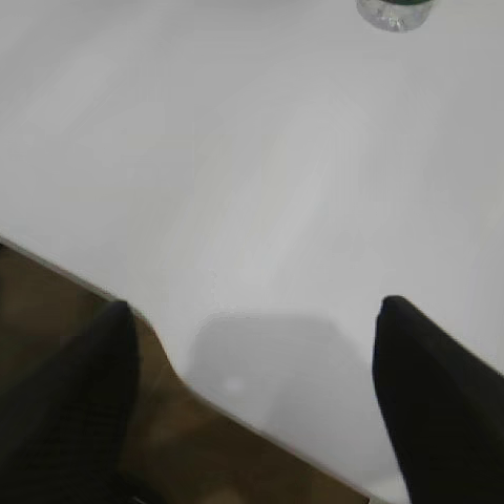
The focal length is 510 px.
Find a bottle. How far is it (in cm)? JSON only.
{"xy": [389, 15], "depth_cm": 37.0}
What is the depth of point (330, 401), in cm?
26.4
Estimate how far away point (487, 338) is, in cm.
28.1
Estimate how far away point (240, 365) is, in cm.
27.2
